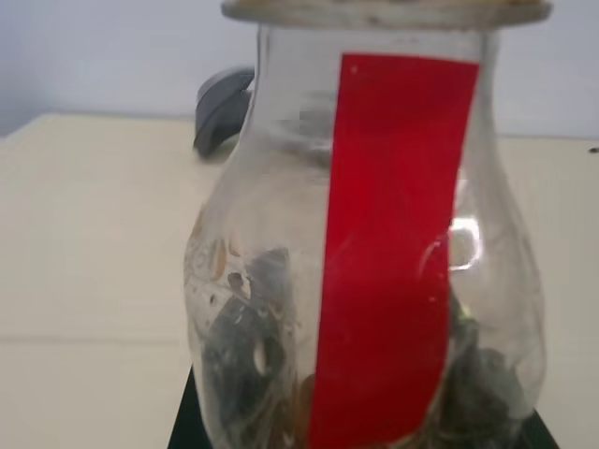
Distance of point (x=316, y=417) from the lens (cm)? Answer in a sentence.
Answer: Measured from the camera, point (x=316, y=417) is 6.8 cm away.
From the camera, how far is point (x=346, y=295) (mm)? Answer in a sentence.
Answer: Relative to the camera, point (x=346, y=295) sits at a depth of 101 mm.
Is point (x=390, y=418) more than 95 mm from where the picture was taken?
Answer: no
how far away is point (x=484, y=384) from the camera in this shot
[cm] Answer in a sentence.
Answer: The camera sees point (x=484, y=384) at a depth of 6.7 cm.
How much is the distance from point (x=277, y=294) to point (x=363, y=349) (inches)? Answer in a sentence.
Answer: distance from point (x=277, y=294) to point (x=363, y=349) is roughly 2.8 in
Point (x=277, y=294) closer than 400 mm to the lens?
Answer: yes
